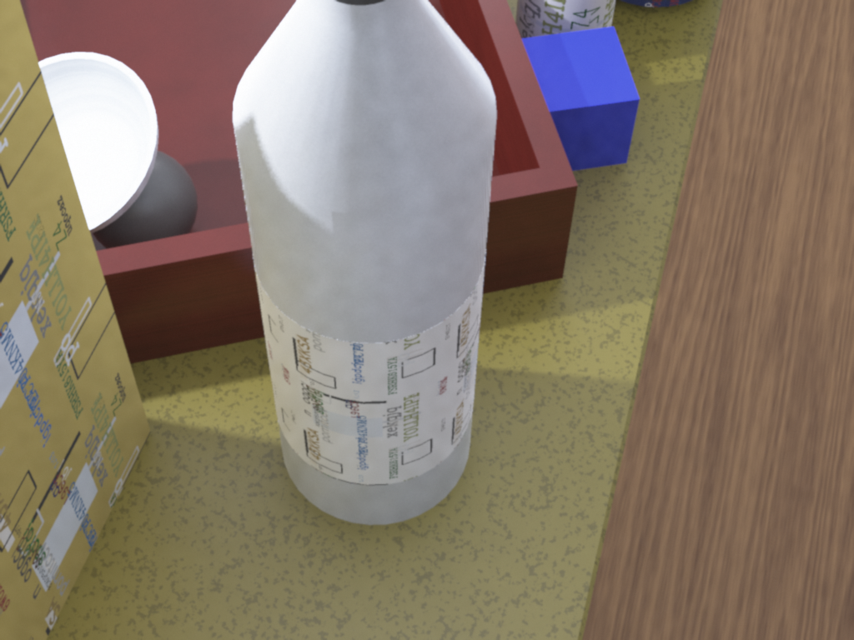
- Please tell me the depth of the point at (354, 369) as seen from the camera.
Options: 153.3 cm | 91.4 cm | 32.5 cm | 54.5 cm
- 54.5 cm
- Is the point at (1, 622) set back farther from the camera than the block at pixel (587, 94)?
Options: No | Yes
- No
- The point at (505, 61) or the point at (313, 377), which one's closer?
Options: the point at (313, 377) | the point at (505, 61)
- the point at (313, 377)
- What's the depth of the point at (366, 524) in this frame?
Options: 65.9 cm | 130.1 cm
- 65.9 cm
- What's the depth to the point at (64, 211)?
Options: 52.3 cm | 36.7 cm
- 52.3 cm
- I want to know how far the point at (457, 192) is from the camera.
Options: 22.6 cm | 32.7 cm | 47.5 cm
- 47.5 cm
